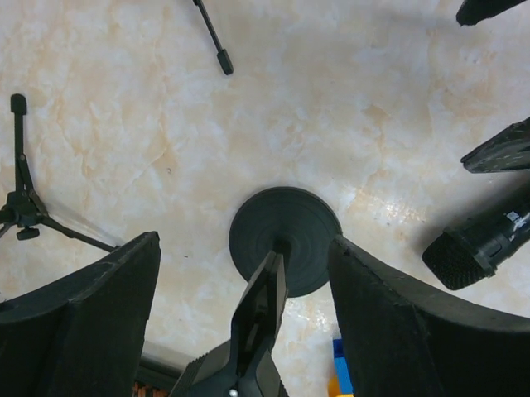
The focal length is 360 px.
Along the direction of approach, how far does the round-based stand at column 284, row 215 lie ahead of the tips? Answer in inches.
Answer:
4.8 in
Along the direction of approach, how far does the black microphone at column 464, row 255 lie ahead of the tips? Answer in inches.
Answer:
2.5 in
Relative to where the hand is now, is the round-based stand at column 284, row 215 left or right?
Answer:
right
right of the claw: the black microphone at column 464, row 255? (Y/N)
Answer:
Y
